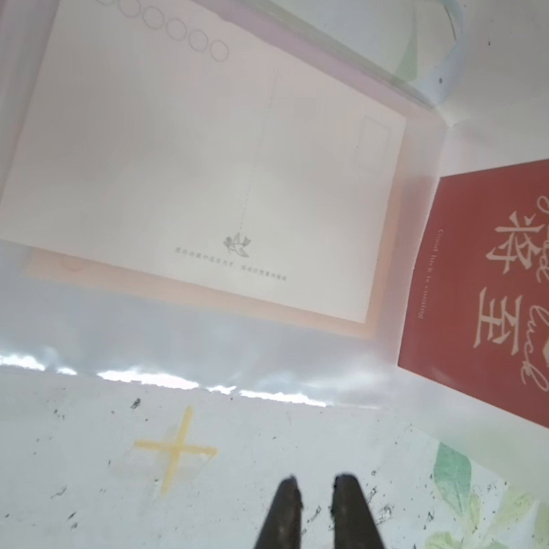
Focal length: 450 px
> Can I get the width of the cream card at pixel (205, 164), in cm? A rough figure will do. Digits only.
10
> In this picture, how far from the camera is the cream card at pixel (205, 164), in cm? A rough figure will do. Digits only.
17
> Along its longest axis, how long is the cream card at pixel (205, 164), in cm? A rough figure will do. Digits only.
14
